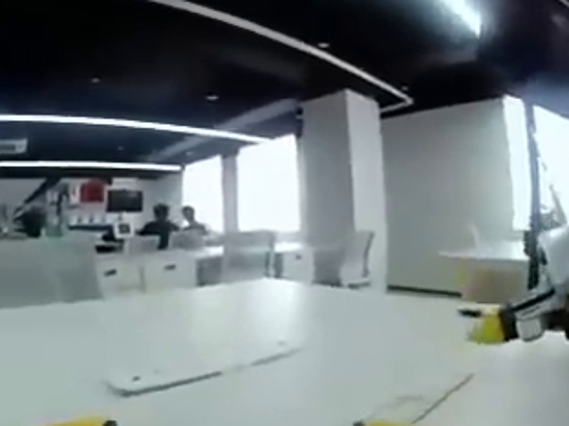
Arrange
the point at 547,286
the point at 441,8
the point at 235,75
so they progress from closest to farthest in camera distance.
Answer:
the point at 547,286 → the point at 441,8 → the point at 235,75

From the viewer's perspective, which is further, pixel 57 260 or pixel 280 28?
pixel 280 28

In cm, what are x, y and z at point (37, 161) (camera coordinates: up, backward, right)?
(92.3, -512.3, -374.8)

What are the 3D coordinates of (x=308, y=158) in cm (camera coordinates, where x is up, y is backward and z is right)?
(74.4, -524.4, 32.8)

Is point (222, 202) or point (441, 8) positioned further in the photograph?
point (222, 202)

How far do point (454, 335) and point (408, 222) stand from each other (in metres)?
4.956

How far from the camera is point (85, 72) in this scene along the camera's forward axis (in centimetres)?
382.5

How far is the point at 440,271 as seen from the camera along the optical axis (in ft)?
16.386

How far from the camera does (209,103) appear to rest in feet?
16.877

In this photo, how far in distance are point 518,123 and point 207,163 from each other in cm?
479.5

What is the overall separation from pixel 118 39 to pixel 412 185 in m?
4.176

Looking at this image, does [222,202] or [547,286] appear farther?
[222,202]

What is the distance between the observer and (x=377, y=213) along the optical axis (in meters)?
4.971

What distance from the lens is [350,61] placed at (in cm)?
434.2

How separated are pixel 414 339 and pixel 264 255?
2.924 meters

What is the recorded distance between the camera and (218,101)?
513.2 centimetres

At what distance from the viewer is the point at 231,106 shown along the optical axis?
534.0 cm

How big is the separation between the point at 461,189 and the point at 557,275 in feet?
16.808

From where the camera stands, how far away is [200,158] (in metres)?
6.203

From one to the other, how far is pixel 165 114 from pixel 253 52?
184.4 centimetres

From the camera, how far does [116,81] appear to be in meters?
4.179

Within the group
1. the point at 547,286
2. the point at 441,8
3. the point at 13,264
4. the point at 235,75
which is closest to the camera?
the point at 547,286

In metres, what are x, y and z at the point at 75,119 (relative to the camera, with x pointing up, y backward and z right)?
(1.371, -4.685, -2.777)
